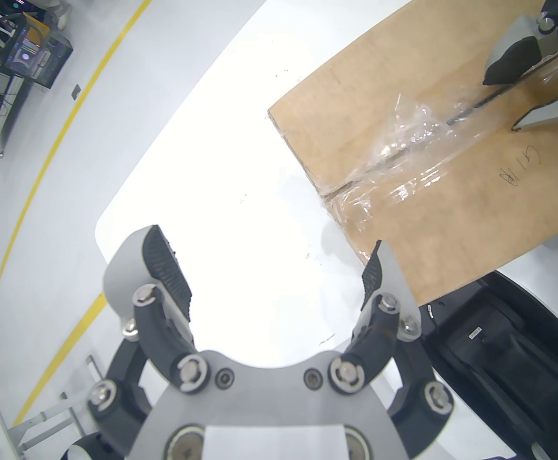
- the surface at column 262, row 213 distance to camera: 15.9 inches.
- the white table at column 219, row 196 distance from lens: 17.3 inches.
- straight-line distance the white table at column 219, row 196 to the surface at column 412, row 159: 13.8 inches.
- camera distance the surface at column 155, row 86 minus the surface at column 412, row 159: 44.2 inches.
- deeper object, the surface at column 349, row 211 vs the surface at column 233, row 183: The surface at column 233, row 183.
